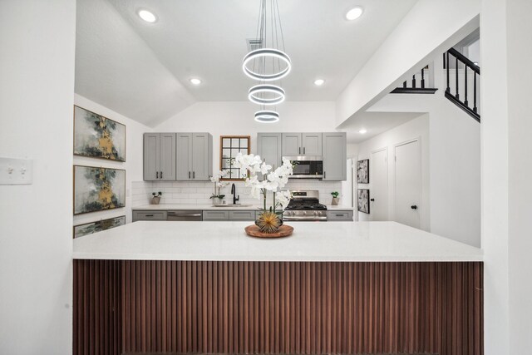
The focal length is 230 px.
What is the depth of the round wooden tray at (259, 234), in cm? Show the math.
Edge pixels: (245, 231), (293, 231)
Physical size ~ 34.3 cm
Size in pixels = 293 - 245 = 48 px
Depth = focal length * physical size / size in pixels = 230 * 34.3 / 48 = 164.4 cm
